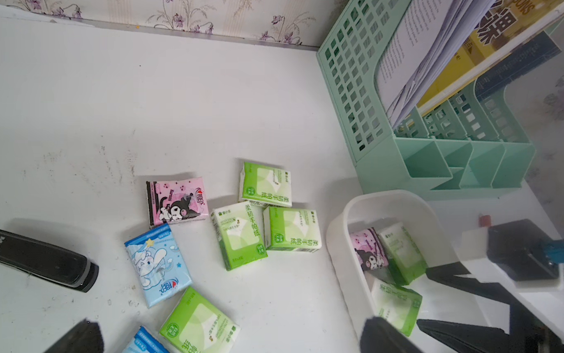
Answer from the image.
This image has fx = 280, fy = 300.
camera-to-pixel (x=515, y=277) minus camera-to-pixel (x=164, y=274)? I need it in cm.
Depth difference is -5.1 centimetres.
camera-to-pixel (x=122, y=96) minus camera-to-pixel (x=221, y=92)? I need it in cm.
Depth difference is -8.2 centimetres.
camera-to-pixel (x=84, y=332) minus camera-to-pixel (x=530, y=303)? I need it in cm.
Depth difference is -15.8 centimetres.
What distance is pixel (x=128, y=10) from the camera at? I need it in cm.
Pixel (x=128, y=10) sits about 45.5 centimetres away.
